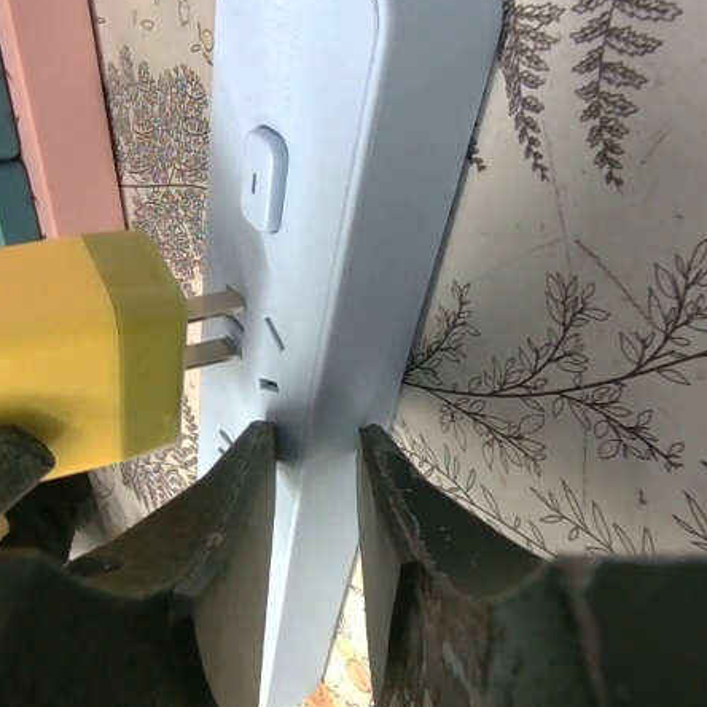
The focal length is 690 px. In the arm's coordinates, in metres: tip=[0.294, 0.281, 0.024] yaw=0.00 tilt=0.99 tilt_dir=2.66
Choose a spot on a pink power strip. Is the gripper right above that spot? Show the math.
Pink power strip: pixel (64, 37)
Going straight down, the gripper lands at: (318, 439)
Offset right in the image ≈ -0.146 m
Offset up in the image ≈ 0.075 m
Image right, in the arm's axes = (cos(yaw), sin(yaw)) = (cos(0.00), sin(0.00)) = (1.000, 0.000)
Image up, in the arm's axes = (-sin(yaw), cos(yaw)) = (0.000, 1.000)
Move = offset right × image right + offset up × image up = -0.146 × (1.000, 0.000) + 0.075 × (0.000, 1.000) = (-0.146, 0.075) m
New position = tip + move = (0.294, 0.281) + (-0.146, 0.075) = (0.148, 0.356) m
Length of the move = √((-0.146)² + 0.075²) = 0.164 m
Lined up (within 0.02 m)? 0.164 ≥ 0.02, so no
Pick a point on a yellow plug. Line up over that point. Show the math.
Yellow plug: pixel (40, 324)
Going straight down, the gripper lands at: (318, 439)
Offset right in the image ≈ -0.004 m
Offset up in the image ≈ 0.040 m
Image right, in the arm's axes = (cos(yaw), sin(yaw)) = (cos(0.00), sin(0.00)) = (1.000, 0.000)
Image up, in the arm's axes = (-sin(yaw), cos(yaw)) = (0.000, 1.000)
Move = offset right × image right + offset up × image up = -0.004 × (1.000, 0.000) + 0.040 × (0.000, 1.000) = (-0.004, 0.040) m
New position = tip + move = (0.294, 0.281) + (-0.004, 0.040) = (0.290, 0.321) m
Length of the move = √((-0.004)² + 0.040²) = 0.040 m
Lined up before moving (within 0.02 m)? 0.040 ≥ 0.02, so no
